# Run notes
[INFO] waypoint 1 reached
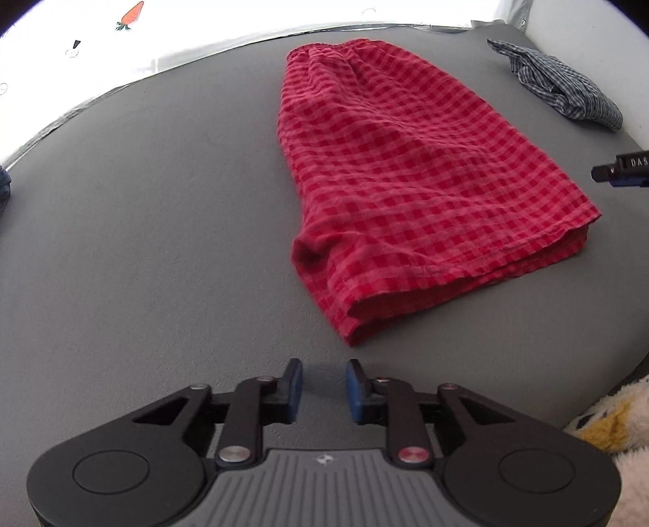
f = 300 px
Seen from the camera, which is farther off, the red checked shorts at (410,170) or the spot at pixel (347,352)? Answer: That's the red checked shorts at (410,170).
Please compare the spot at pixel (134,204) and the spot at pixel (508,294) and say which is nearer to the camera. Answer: The spot at pixel (508,294) is closer.
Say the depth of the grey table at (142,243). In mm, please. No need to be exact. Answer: 227 mm or so.
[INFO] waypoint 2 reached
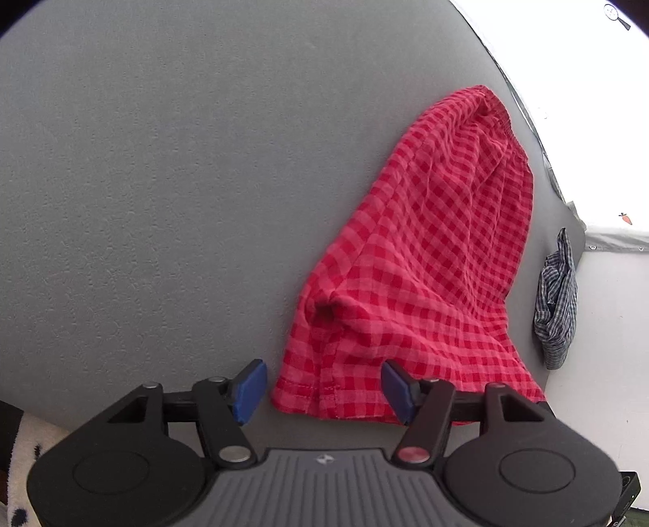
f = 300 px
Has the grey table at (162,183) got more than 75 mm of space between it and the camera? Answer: yep
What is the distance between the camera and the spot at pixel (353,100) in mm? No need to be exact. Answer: I'd estimate 198 mm.
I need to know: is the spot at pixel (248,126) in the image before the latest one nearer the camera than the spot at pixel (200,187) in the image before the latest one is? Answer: nope
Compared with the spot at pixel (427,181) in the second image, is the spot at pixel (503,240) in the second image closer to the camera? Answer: nope
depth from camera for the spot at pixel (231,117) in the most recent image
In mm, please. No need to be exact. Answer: 149 mm or so.
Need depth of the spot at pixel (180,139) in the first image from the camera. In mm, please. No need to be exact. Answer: Looks like 289 mm.
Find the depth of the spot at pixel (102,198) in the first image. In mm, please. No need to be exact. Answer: It's about 257 mm away.
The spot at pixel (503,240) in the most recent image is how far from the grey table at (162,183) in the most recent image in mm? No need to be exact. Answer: Best guess: 359 mm.
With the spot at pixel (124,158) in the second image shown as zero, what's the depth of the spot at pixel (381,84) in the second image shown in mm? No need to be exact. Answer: The spot at pixel (381,84) in the second image shown sits 94 mm further back.
